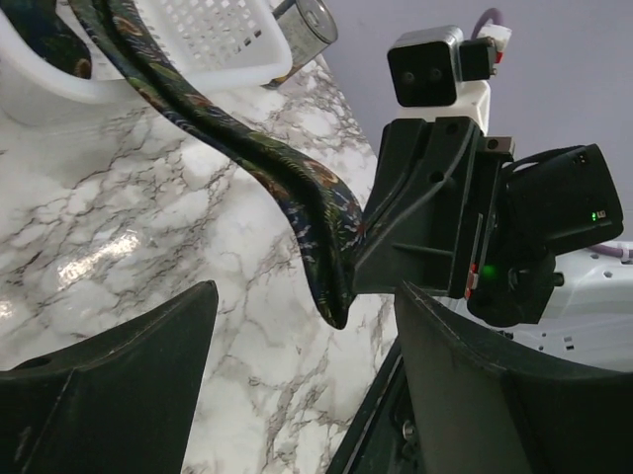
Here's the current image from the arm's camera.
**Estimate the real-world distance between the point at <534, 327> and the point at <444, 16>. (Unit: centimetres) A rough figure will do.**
~50 cm

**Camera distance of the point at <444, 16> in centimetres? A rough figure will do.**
About 63 cm from the camera.

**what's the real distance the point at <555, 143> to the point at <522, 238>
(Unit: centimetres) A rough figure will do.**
They're about 46 cm apart.

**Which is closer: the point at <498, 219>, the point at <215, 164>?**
That would be the point at <498, 219>.

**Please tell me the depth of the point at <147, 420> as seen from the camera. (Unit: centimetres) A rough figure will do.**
Looks like 9 cm.

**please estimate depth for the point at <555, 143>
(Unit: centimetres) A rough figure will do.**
Estimated at 63 cm.

